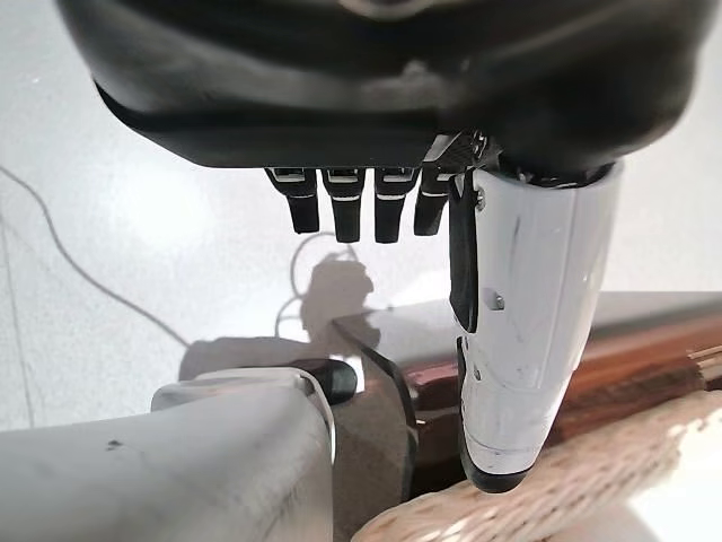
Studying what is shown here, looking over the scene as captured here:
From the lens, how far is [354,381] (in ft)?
1.735

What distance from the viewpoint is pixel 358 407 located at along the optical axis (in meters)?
0.524

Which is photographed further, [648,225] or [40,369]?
[648,225]

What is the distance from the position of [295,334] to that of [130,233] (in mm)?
277

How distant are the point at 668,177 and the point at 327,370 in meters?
0.714

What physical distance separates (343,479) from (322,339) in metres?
0.191

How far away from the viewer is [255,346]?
1.727ft

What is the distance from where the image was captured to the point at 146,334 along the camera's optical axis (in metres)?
0.509

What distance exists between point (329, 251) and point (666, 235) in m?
0.612

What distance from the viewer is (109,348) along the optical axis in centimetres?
50.0

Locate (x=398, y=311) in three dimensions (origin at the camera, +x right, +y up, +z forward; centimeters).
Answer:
(4.5, -7.2, 56.4)

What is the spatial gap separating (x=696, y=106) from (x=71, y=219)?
3.655 feet

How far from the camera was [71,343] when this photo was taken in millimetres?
494

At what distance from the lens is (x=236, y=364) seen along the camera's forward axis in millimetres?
518

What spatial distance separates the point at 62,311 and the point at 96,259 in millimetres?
81

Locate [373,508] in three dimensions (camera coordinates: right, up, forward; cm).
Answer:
(0.6, -33.1, 49.6)

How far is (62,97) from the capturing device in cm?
53.4

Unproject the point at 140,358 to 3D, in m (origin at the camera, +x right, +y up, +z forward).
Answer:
(-0.314, -0.128, 0.503)

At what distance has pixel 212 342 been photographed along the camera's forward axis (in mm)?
519
